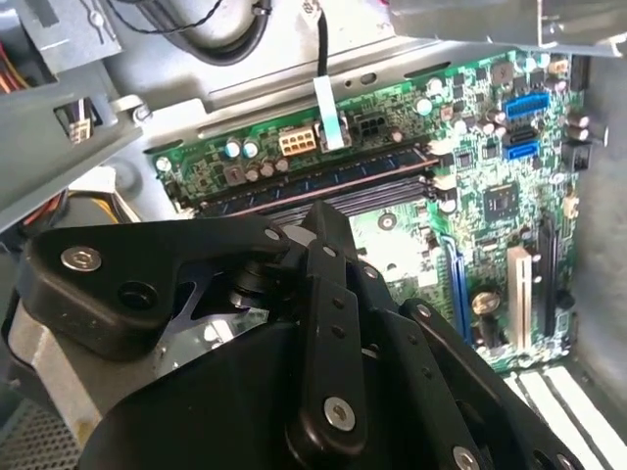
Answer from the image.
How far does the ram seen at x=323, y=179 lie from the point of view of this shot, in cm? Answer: Roughly 20.9 cm.
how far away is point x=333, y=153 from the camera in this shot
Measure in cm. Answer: That's 22.0 cm.
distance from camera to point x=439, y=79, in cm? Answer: It's roughly 20.7 cm from the lens.
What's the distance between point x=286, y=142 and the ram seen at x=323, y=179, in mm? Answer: Just about 29 mm.
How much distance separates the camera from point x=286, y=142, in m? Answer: Point x=286, y=142 sits about 0.211 m away.
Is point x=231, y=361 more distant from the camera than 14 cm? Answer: No.
